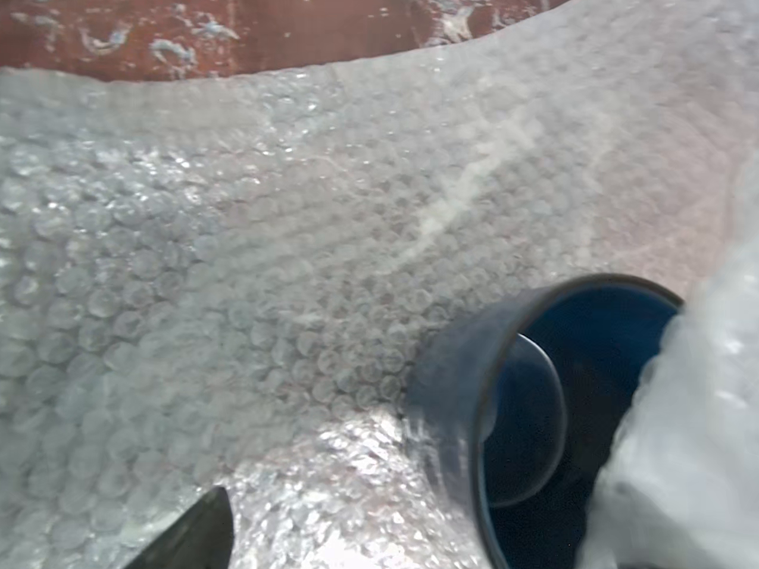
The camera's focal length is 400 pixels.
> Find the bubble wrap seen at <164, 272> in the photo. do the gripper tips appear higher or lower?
lower
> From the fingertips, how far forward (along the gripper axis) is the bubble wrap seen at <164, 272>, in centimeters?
7.8
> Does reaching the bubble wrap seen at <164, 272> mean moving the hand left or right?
left
